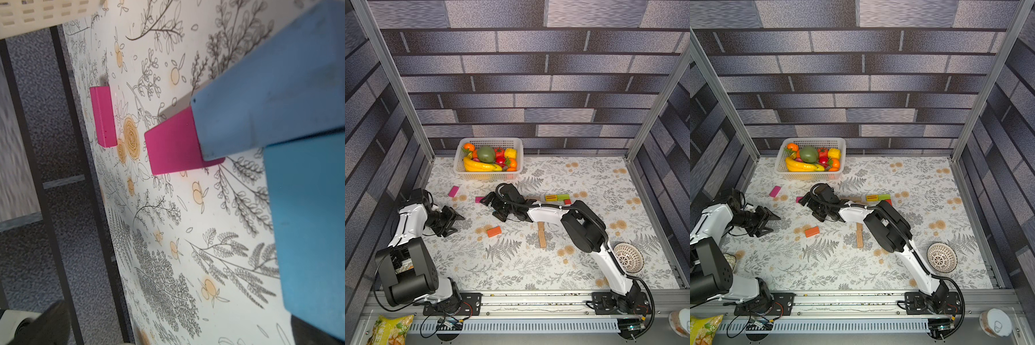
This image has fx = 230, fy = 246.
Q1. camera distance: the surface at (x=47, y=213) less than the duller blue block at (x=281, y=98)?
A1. no

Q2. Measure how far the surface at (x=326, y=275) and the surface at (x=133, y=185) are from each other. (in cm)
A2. 20.5 centimeters

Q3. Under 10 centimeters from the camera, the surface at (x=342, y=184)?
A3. yes

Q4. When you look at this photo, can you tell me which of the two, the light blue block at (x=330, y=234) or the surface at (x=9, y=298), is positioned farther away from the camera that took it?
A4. the surface at (x=9, y=298)

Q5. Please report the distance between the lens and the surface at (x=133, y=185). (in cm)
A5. 25.2 centimeters

